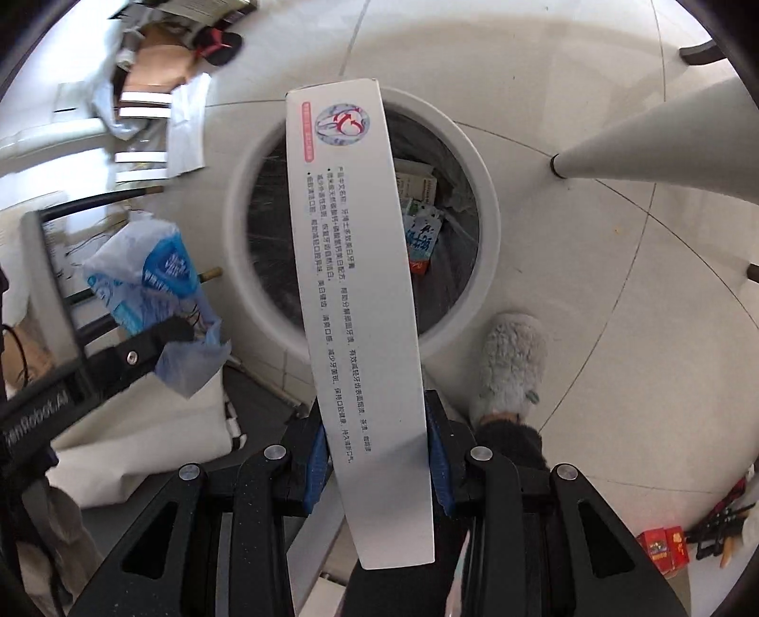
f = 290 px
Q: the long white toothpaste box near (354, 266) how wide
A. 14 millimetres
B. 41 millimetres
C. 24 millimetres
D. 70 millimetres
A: B
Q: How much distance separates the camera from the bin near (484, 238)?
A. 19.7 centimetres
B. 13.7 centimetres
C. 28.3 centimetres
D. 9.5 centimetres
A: A
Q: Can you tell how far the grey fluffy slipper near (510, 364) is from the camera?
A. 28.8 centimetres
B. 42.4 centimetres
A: B
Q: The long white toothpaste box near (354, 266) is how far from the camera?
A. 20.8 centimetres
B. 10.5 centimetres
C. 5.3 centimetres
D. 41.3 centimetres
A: B
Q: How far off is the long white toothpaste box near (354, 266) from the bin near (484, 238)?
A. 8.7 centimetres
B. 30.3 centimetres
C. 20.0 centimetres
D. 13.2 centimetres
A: D
